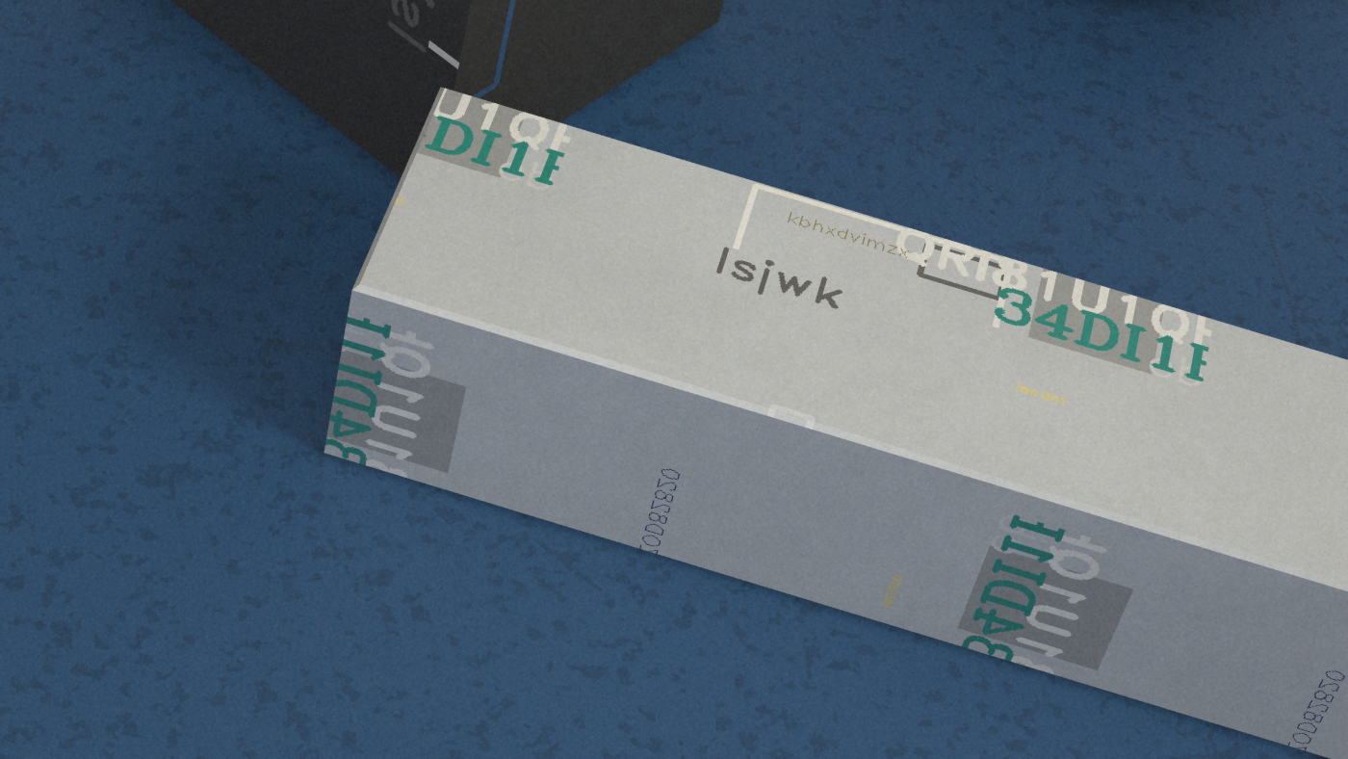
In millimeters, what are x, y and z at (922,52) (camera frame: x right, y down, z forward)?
(44, -58, 609)

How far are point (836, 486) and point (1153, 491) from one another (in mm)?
46

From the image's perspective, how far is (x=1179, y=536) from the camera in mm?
489

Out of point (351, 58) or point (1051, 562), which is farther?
point (351, 58)

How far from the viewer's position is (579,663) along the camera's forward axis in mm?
500

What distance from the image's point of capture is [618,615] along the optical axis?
0.507m

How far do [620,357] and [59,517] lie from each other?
0.086 meters

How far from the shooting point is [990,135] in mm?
597

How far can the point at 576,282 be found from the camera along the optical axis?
0.500 m

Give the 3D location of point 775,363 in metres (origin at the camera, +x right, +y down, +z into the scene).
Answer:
(0.015, -0.002, 0.496)

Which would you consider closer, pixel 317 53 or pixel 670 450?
pixel 670 450

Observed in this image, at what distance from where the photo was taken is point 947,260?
51.8 cm

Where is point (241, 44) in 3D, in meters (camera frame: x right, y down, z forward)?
(-0.072, -0.056, 0.572)

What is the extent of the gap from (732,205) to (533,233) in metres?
0.032

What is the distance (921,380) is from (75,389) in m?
0.128

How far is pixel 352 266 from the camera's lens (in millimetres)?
546

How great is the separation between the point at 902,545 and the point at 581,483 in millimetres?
49

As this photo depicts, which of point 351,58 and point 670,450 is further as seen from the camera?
point 351,58

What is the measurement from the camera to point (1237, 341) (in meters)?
0.518

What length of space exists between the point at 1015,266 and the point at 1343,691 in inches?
3.16

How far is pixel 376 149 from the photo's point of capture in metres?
0.561
